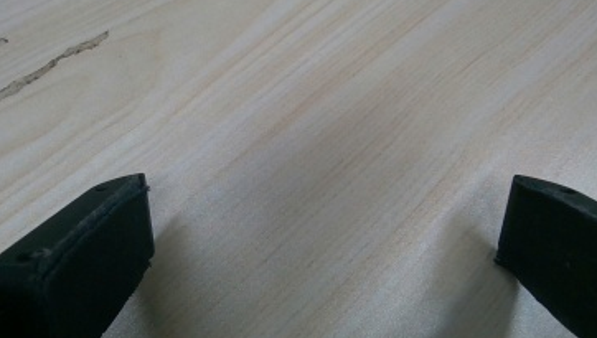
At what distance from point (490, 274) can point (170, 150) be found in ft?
0.340

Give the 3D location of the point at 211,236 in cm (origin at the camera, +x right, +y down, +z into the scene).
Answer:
(-2.5, 2.0, 10.5)

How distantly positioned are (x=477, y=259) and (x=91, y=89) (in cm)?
13.9

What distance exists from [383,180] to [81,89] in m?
0.110

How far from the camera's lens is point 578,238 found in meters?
0.069

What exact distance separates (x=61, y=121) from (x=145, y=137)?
0.031 meters

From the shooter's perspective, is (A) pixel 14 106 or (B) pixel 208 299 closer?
(B) pixel 208 299

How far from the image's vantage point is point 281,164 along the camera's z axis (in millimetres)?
115

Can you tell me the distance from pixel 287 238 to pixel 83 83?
93 mm

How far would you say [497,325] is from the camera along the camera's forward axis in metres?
0.096

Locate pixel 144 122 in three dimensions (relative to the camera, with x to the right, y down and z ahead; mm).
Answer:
(-53, -16, 121)

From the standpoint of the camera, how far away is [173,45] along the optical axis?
0.135 metres

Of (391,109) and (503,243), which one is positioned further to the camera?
(391,109)

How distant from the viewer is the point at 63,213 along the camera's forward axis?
6.8cm

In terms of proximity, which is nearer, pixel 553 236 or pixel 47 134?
pixel 553 236

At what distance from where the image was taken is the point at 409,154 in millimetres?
117

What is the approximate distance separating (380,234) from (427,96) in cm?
5.4

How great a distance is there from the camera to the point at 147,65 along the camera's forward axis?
0.430 ft

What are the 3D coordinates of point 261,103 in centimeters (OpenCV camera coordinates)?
(-1.3, -2.3, 12.5)

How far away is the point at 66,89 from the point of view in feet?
0.414

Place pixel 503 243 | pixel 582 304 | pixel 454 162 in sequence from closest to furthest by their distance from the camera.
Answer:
pixel 582 304 < pixel 503 243 < pixel 454 162

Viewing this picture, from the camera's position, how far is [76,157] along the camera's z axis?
0.377 ft

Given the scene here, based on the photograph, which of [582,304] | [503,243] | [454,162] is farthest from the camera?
[454,162]
